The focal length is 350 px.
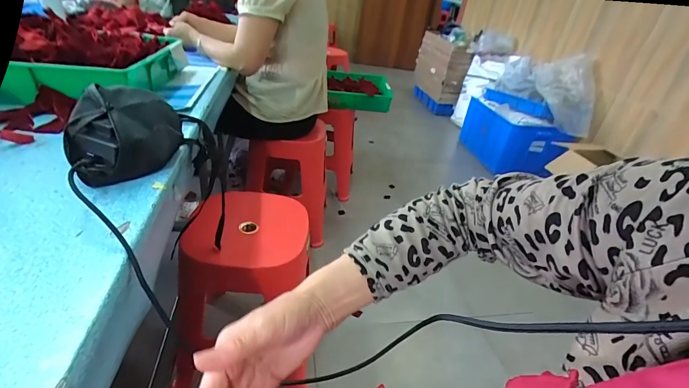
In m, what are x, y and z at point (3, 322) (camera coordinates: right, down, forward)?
(-0.290, 0.109, 0.295)

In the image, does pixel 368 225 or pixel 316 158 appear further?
pixel 368 225

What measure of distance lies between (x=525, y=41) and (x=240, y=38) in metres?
1.937

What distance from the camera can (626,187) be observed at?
22.2 centimetres

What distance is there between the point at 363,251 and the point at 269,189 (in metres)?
1.504

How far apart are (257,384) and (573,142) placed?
2.234m

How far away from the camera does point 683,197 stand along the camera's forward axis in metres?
0.190

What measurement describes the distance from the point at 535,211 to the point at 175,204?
0.500 meters

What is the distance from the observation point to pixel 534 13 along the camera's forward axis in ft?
7.227

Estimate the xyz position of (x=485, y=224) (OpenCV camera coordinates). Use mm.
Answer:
(135, 29, 331)

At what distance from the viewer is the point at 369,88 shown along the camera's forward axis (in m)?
1.939

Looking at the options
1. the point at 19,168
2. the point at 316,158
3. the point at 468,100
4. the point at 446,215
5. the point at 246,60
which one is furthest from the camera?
the point at 468,100

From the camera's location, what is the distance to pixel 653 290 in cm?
18.8

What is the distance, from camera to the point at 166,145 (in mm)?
527

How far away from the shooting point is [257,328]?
0.258 meters

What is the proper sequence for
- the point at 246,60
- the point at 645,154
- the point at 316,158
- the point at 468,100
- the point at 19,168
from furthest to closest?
the point at 468,100 > the point at 645,154 > the point at 316,158 > the point at 246,60 > the point at 19,168

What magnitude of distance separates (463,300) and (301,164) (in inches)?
31.71

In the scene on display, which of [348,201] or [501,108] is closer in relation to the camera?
[348,201]

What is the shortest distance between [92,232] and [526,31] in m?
2.578

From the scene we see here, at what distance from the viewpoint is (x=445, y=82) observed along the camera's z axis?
2.698 meters

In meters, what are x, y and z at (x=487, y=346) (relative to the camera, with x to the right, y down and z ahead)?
(0.508, 0.544, 1.236)

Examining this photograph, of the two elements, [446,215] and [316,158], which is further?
[316,158]

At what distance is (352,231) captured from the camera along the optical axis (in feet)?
5.525
